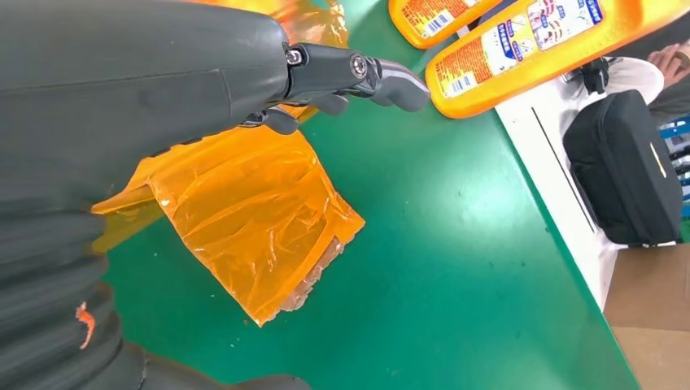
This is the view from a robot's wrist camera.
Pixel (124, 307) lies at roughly 21 cm from the camera.
